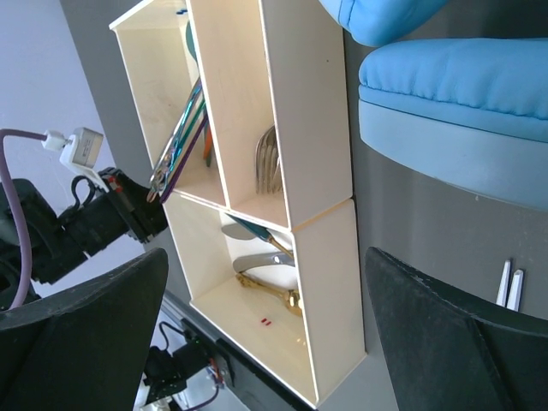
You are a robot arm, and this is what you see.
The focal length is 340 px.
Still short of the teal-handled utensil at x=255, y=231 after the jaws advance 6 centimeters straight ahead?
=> Yes.
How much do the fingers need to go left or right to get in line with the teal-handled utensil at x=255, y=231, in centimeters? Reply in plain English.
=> Laterally, the teal-handled utensil at x=255, y=231 lies away from the gripper tips by 1.5 centimeters to the left.
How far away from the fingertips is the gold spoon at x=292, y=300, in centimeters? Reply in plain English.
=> Measured from the fingertips, the gold spoon at x=292, y=300 is 22.5 centimeters away.
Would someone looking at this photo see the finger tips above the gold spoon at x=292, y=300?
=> Yes.
